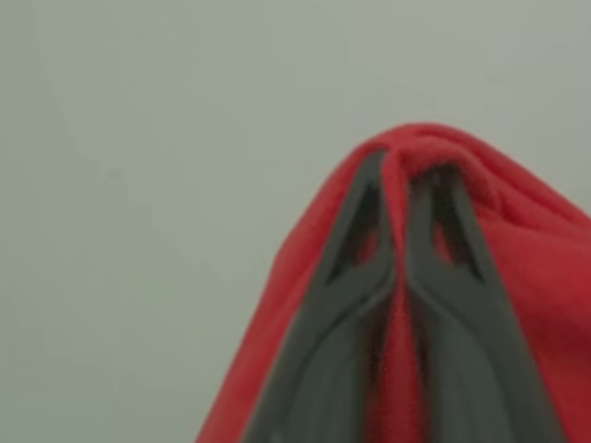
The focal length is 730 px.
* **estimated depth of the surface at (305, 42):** 38.1cm
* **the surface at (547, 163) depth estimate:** 39.4cm
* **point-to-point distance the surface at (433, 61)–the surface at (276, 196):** 11.5cm
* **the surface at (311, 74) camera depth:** 38.7cm
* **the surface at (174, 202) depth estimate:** 41.9cm
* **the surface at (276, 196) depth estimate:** 41.3cm
